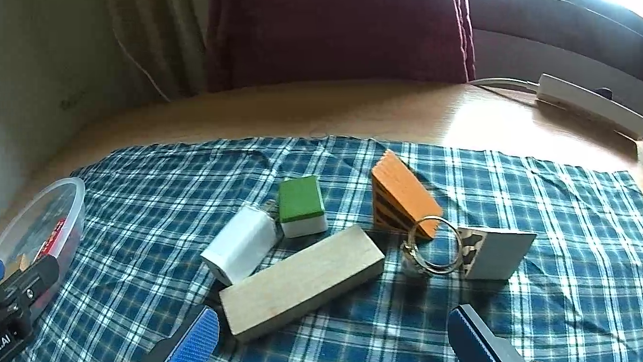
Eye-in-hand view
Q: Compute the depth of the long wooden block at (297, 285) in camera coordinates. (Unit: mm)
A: Around 152 mm.
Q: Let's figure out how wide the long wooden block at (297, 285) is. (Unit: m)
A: About 0.032 m.
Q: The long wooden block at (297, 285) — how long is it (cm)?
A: I'd put the long wooden block at (297, 285) at 9.1 cm.
